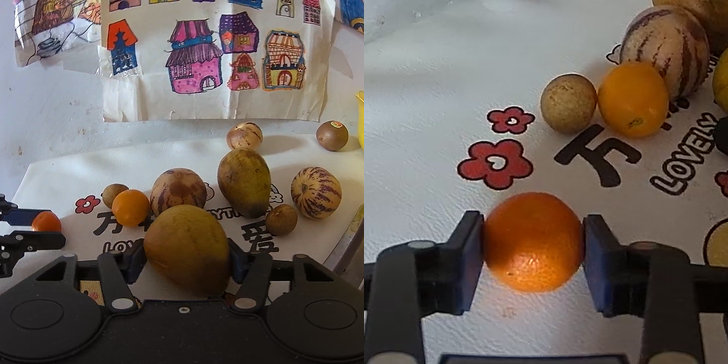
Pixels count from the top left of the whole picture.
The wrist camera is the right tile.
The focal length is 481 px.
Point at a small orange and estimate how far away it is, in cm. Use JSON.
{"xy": [533, 241], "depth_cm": 13.7}
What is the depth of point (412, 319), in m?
0.07
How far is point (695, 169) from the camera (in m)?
0.20
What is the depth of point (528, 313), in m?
0.15
